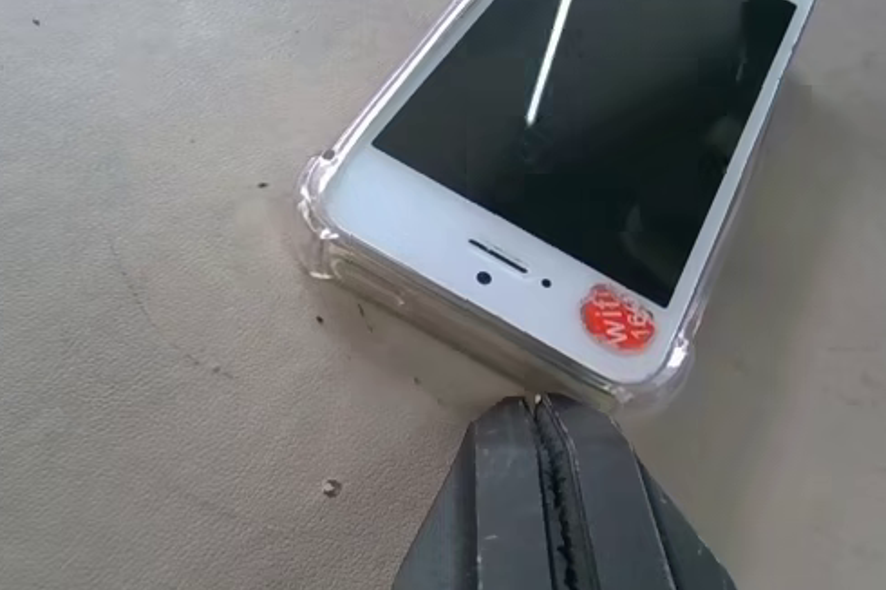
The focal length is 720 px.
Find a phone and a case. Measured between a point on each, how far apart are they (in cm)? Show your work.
Phone: pixel (532, 194), depth ~ 10.9 cm
Case: pixel (331, 254), depth ~ 10.1 cm
Difference across the image ~ 3.1 cm
Depth difference = 10.9 - 10.1 = 0.8 cm
Straight-line distance = sqrt(difference across the image**2 + depth difference**2) = sqrt(3.1**2 + 0.8**2) = 3.2 cm
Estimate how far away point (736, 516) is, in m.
0.106
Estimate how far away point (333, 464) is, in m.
0.096
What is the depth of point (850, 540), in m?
0.109
